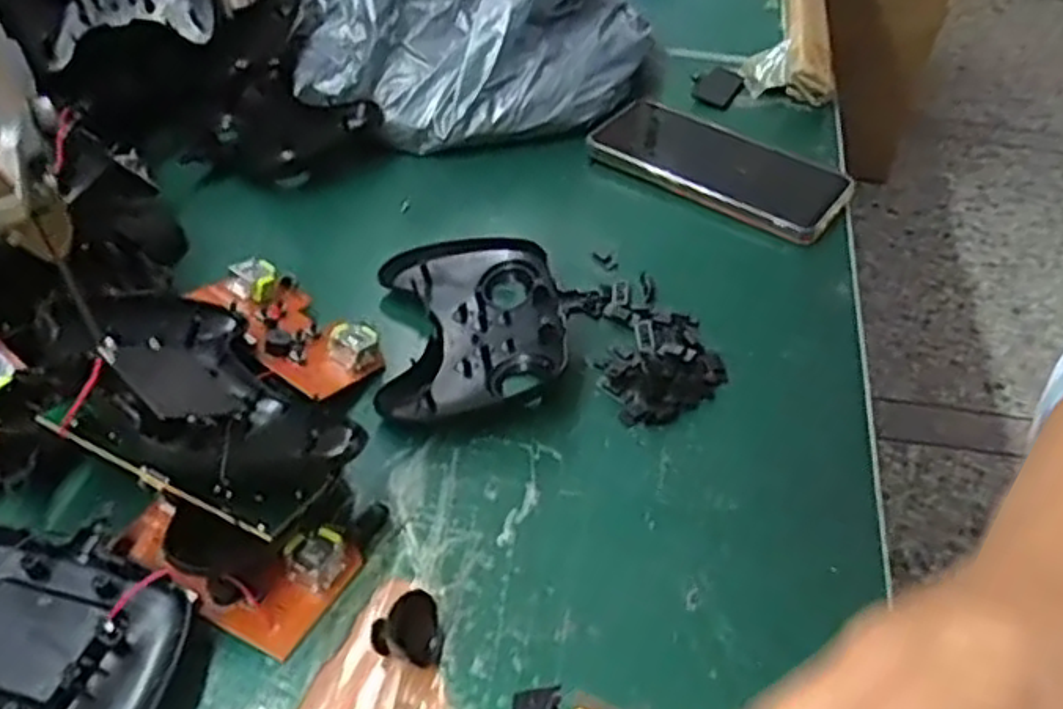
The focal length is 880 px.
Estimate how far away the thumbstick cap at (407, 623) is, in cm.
32.3
